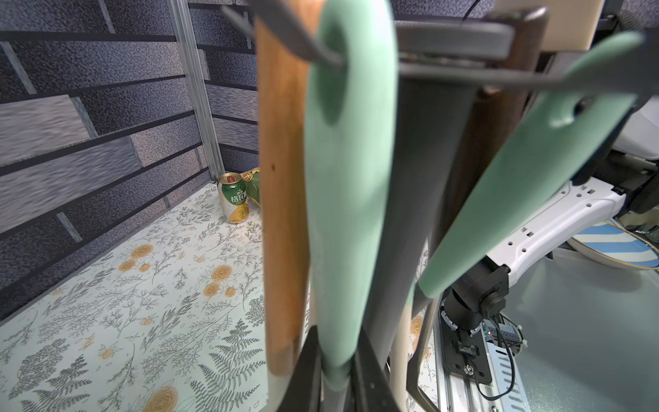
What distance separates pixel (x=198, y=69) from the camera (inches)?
26.3
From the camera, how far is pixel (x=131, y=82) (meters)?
0.544
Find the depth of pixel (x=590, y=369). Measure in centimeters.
38.5
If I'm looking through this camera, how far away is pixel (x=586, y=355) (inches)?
15.9
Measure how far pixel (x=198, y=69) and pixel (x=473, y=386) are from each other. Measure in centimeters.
92.8
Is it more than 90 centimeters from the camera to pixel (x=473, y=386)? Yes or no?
no
